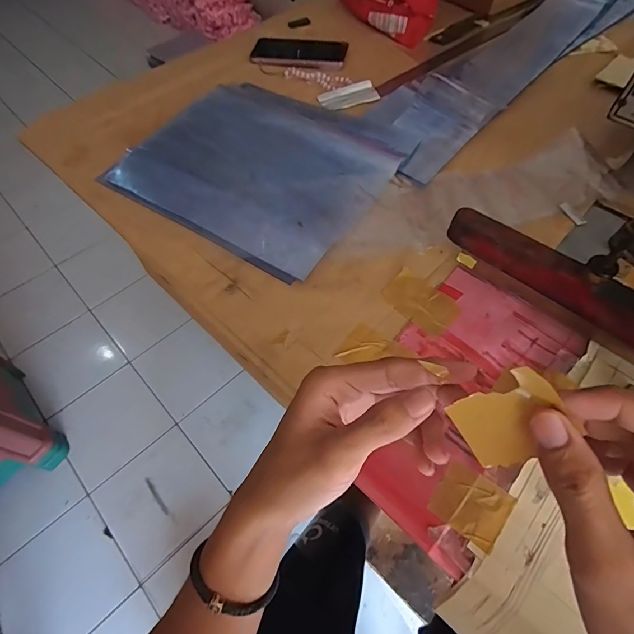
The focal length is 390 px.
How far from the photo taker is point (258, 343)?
377 millimetres

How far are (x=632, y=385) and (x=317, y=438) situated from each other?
0.310 metres

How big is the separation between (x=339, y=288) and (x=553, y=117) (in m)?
0.444

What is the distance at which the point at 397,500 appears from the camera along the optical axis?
303mm

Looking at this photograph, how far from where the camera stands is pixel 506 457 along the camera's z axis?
0.592 ft

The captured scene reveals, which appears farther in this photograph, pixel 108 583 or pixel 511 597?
pixel 108 583

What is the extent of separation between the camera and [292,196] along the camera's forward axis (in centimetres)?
45.7

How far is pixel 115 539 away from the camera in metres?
1.037

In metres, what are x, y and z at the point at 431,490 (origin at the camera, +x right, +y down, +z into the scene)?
(0.091, 0.137, 0.306)

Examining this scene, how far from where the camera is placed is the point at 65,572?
100.3cm

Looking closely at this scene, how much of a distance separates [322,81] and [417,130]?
0.191 metres

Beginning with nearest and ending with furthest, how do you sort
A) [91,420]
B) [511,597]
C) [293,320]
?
1. [511,597]
2. [293,320]
3. [91,420]

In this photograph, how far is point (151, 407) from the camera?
1.256 m

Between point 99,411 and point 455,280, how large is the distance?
1.242m

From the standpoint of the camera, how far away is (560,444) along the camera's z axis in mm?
157

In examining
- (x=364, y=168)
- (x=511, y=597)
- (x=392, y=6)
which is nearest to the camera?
(x=511, y=597)

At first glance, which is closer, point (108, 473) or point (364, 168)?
point (364, 168)

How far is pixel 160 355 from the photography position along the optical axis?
4.398 feet

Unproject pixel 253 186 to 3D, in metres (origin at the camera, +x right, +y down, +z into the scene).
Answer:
(-0.077, -0.160, 0.474)

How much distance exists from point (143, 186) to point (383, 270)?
313mm

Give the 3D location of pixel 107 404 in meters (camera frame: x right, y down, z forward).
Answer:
(-0.687, 0.285, 1.265)

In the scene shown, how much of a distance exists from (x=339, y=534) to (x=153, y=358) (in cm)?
97.1

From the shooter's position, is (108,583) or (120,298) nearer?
(108,583)
